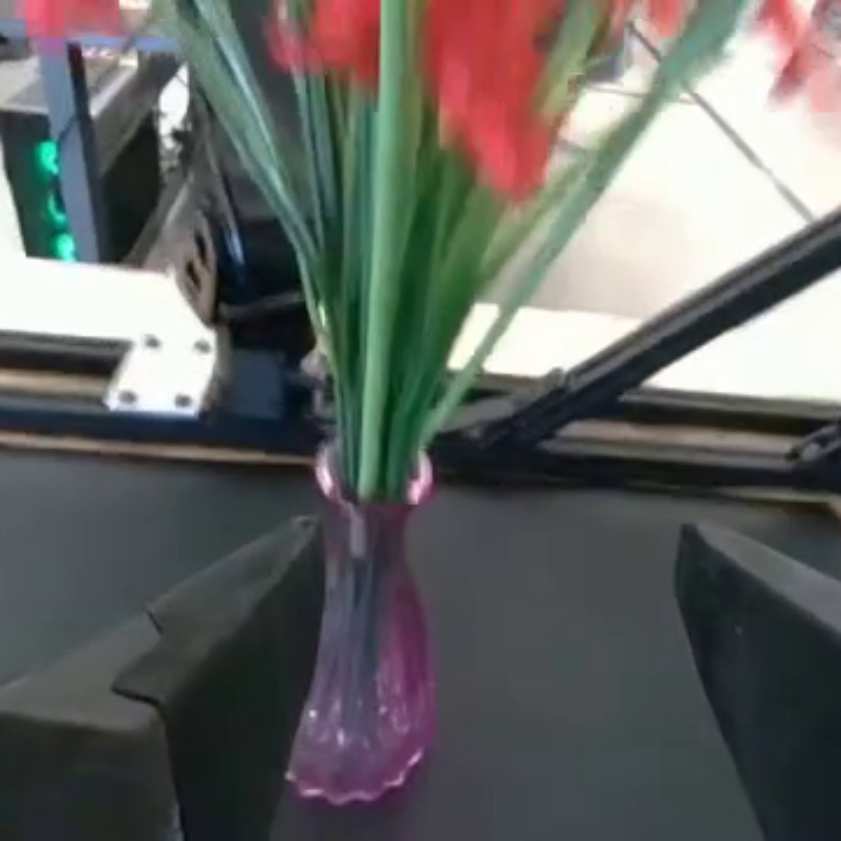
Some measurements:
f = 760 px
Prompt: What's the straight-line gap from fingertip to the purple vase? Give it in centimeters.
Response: 16.8 cm.

